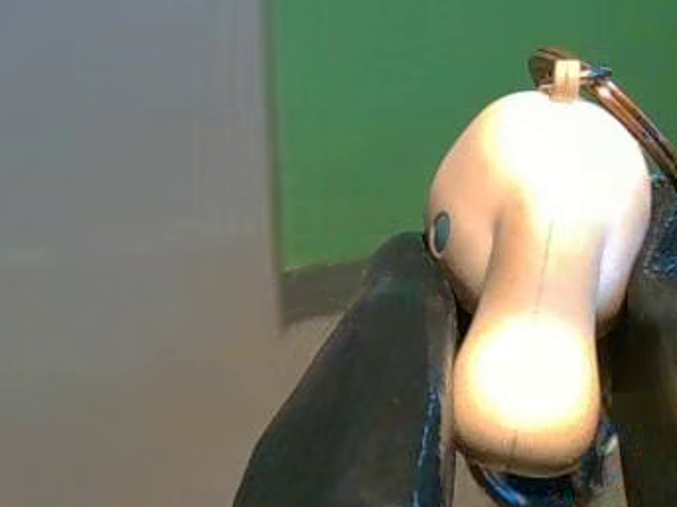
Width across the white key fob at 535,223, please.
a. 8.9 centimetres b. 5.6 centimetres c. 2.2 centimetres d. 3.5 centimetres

c.

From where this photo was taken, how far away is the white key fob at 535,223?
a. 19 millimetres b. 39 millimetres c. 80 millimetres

c.

